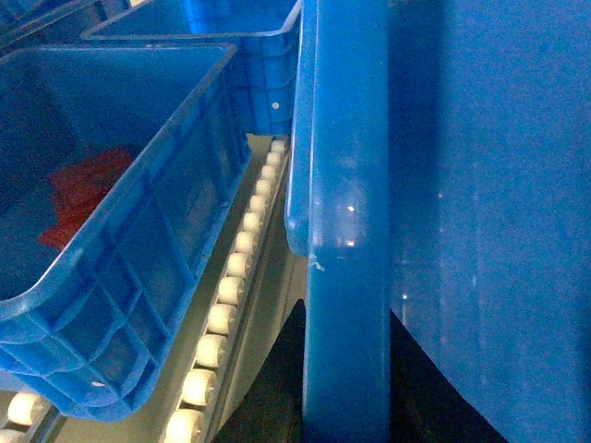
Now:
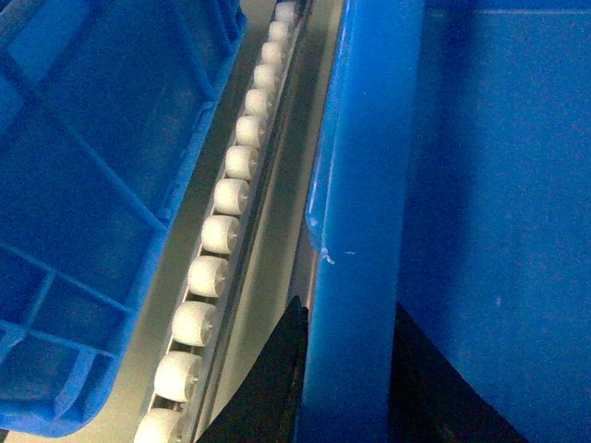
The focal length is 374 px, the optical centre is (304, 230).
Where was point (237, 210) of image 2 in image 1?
[243, 274]
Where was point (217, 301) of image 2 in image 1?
[229, 333]
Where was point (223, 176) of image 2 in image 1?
[234, 251]
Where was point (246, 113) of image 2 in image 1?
[250, 210]
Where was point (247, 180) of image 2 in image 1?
[251, 254]
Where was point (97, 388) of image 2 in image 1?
[144, 386]
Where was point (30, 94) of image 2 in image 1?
[148, 187]
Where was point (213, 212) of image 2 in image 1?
[226, 275]
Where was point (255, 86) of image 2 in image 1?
[256, 193]
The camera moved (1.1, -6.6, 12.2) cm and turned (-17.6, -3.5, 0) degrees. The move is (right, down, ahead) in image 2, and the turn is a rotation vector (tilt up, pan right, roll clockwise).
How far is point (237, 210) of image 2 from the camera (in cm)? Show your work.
In image 1: (243, 274)
Lens distortion: small
Without the rotation = (243, 274) rotated by (17.6, 3.5, 0) degrees = (266, 158)
Parallax in y = 158 − 210 = -52 px
Pixels from centre = 158 − 230 = -72 px
Depth = (focal length × move down − pixels from centre × move ahead) / parallax = (374 × (-6.6) − (-72) × 12.2) / (-52) = (-2468.4 − (-878.4)) / (-52) = -1590 / (-52) = 30.6 cm
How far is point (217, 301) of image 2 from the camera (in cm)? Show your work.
In image 1: (229, 333)
Lens distortion: small
Without the rotation = (229, 333) rotated by (17.6, 3.5, 0) degrees = (255, 215)
Parallax in y = 215 − 301 = -86 px
Pixels from centre = 215 − 230 = -15 px
Depth = (focal length × move down − pixels from centre × move ahead) / parallax = (374 × (-6.6) − (-15) × 12.2) / (-86) = (-2468.4 − (-183)) / (-86) = -2285.4 / (-86) = 26.6 cm
